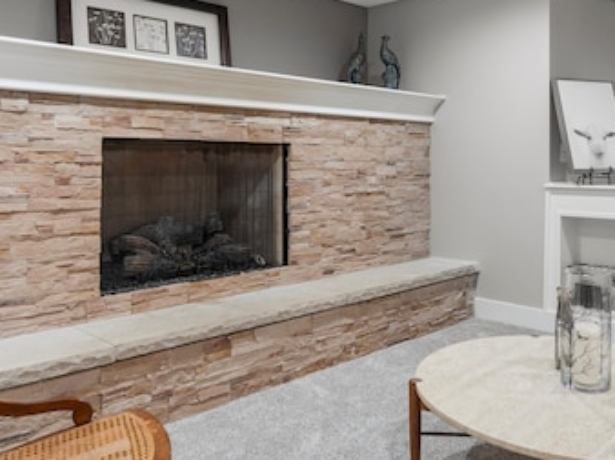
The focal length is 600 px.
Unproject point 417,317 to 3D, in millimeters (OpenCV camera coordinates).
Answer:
(748, 574, 4072)

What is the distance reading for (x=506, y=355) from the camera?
230 cm

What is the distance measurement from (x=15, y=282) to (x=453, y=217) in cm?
299

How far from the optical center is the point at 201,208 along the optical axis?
385 centimetres

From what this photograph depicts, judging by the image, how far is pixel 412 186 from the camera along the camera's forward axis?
4620 millimetres

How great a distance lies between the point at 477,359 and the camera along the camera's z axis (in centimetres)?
228

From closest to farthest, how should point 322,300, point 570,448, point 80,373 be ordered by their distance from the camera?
1. point 570,448
2. point 80,373
3. point 322,300

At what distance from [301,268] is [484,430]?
2.38 metres

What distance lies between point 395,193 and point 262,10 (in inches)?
65.8

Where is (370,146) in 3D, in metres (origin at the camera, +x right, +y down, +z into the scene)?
(0.47, -0.62, 4.34)

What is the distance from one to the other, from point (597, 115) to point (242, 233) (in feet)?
8.56

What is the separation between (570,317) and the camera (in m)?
1.99

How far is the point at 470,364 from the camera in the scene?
2.23m

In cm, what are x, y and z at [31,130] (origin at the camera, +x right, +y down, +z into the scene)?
(-127, -48, 288)

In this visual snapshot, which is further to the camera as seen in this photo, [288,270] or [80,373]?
[288,270]

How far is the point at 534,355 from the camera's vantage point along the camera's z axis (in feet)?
7.53

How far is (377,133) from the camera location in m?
4.36

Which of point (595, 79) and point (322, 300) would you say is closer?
point (322, 300)

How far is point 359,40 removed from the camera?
15.6ft

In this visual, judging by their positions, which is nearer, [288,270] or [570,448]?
[570,448]

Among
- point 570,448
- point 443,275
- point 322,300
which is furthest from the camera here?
point 443,275

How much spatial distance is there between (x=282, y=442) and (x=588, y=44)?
3548 mm

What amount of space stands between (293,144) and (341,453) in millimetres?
2057
